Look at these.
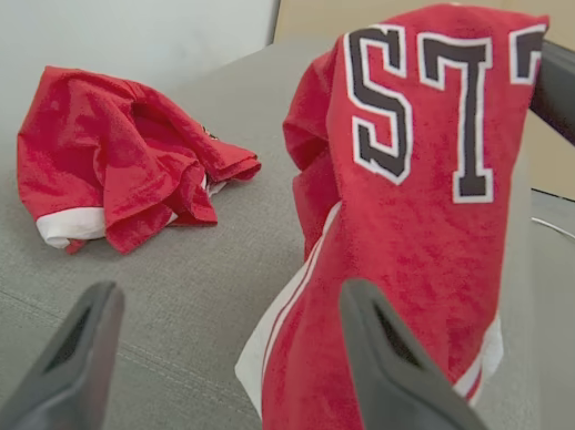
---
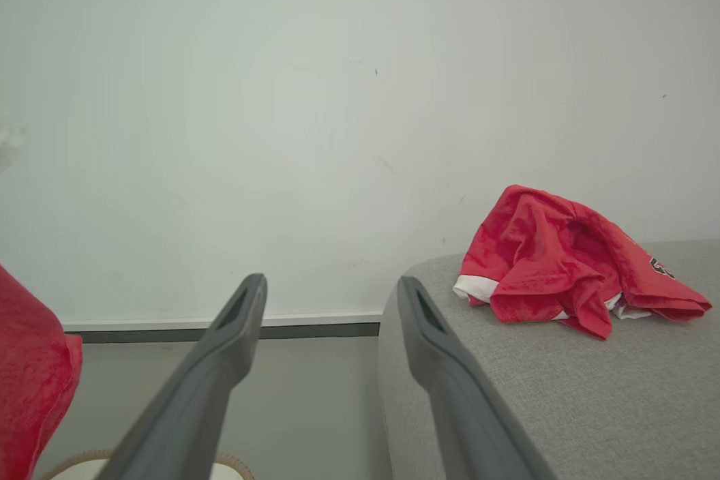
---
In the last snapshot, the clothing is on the right.
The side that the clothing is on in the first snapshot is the left.
